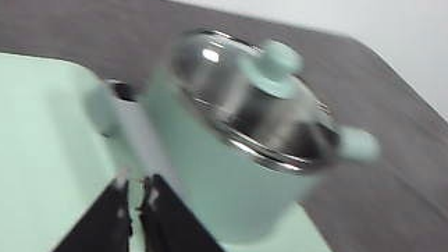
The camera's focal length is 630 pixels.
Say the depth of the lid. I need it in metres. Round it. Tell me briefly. The camera is separated from the lid by 0.49 m.
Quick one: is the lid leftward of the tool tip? no
